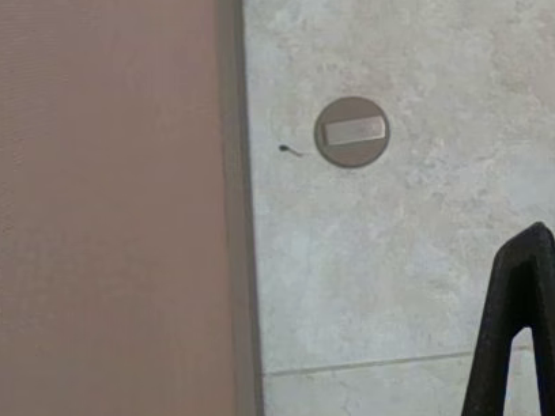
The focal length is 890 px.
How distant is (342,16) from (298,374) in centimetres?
29.6

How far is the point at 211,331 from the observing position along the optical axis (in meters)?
0.58

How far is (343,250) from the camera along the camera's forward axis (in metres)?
0.69

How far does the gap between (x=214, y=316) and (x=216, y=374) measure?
3.7 centimetres

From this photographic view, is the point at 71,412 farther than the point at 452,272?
No

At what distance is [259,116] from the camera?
0.73 meters

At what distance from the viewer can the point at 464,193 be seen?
2.241 ft

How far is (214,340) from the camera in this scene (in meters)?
0.58

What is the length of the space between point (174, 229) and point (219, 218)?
7.6 centimetres

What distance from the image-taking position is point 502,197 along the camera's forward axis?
675mm

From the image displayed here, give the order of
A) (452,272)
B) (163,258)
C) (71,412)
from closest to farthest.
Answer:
(71,412), (163,258), (452,272)

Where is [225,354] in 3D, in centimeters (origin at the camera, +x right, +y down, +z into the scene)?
(-3.4, 9.5, 59.4)

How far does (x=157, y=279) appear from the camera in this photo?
0.51 meters

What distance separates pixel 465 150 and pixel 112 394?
0.36m

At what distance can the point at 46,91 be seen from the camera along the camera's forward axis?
17.59 inches

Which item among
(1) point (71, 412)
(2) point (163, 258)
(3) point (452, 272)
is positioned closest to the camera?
(1) point (71, 412)

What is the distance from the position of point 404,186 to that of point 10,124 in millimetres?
344

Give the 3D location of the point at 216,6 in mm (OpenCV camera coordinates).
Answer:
(-41, -146, 691)

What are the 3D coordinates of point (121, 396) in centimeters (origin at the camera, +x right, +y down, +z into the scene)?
(-7.6, 9.4, 46.0)

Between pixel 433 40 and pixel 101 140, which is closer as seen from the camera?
pixel 101 140

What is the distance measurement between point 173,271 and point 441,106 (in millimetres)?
280

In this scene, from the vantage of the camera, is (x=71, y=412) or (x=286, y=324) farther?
(x=286, y=324)

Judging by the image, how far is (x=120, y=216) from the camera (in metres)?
0.49
